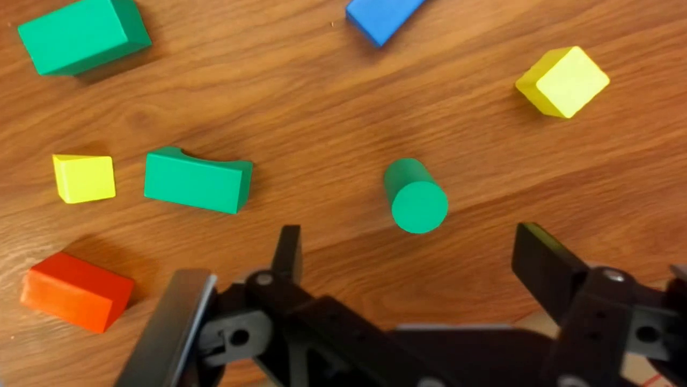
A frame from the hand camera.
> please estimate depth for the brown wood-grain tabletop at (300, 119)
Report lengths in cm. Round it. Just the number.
26
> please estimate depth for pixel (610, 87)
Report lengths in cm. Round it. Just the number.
25
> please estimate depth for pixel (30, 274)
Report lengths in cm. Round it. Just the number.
26
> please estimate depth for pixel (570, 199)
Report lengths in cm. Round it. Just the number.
27
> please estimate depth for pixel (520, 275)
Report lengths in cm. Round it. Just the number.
16
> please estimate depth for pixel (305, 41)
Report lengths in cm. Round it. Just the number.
25
